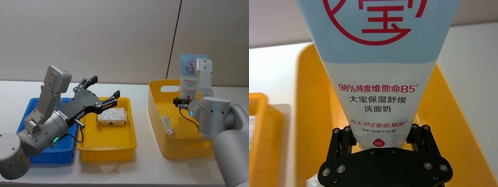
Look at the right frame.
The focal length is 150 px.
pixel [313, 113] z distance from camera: 231 mm
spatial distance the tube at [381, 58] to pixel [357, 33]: 14 mm
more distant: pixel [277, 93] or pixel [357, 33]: Pixel [277, 93]
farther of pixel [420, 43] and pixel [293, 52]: Pixel [293, 52]
